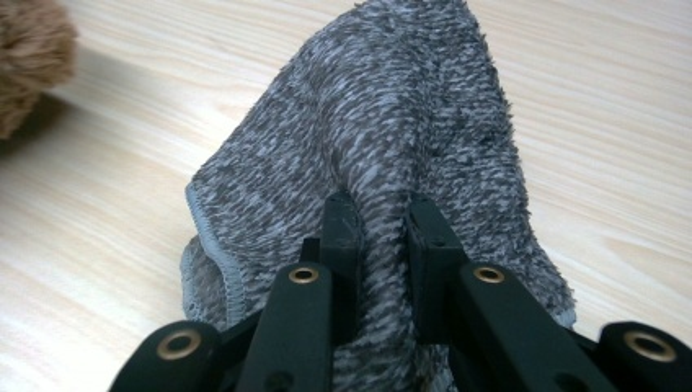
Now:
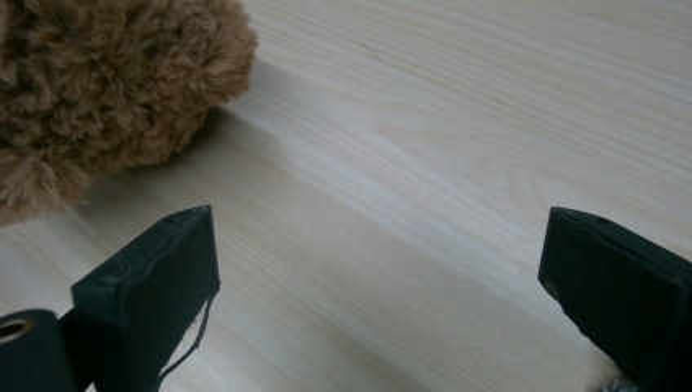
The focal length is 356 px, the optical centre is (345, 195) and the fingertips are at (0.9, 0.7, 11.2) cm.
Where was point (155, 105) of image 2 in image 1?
out of view
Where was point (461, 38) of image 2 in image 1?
[298, 27]
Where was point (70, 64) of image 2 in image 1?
out of view
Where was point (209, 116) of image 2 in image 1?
[42, 105]
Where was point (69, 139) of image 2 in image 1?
out of view
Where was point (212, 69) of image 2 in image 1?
[18, 52]
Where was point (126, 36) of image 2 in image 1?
out of view
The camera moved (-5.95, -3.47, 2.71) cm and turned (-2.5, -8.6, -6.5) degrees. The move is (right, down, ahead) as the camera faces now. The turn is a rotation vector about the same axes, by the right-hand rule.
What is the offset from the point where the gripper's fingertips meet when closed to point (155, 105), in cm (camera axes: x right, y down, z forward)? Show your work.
Match in image 1: out of view, so can't triangulate
Depth ≈ 15.1 cm
Right of the camera = (x - centre x) * depth / focal length = (155 - 345) * 15.1 / 356 = -8.1 cm
Down from the camera = (y - centre y) * depth / focal length = (105 - 195) * 15.1 / 356 = -3.8 cm
Offset = (right, down, depth) - fingertips = (-8.1, -3.8, 15.1) - (0.9, 0.7, 11.2) = (-9.0, -4.5, 3.9) cm
Between the fingers? no
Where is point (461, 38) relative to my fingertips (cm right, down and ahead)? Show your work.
Match in image 1: (298, 27)
Lens distortion: small
Corrected for the turn = (298, 27) rotated by (2.5, 8.6, 6.5) degrees = (372, 7)
Disparity in x = 372 - 461 = -89 px
Pixels from centre = 372 - 345 = 27 px
Depth = (focal length * move right - pixels from centre * move ahead) / disparity = (356 * (-5.95) - 27 * 2.71) / (-89) = (-2118.2 - 73.17) / (-89) = -2191.37 / (-89) = 24.6 cm
Right of the camera = (x - centre x) * depth / focal length = (461 - 345) * 24.6 / 356 = 8.0 cm
Down from the camera = (y - centre y) * depth / focal length = (38 - 195) * 24.6 / 356 = -10.8 cm
Offset = (right, down, depth) - fingertips = (8.0, -10.8, 24.6) - (0.9, 0.7, 11.2) = (7.1, -11.5, 13.4) cm
Between the fingers? no
